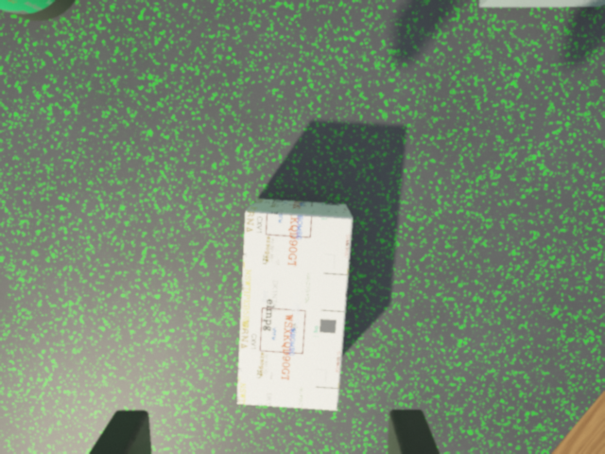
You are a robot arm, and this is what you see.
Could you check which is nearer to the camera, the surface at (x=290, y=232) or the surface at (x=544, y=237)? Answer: The nearer one is the surface at (x=290, y=232).
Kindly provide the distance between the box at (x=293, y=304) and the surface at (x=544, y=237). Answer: About 14.5 centimeters, straight-line.
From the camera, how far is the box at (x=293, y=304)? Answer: Maybe 23.5 centimeters.
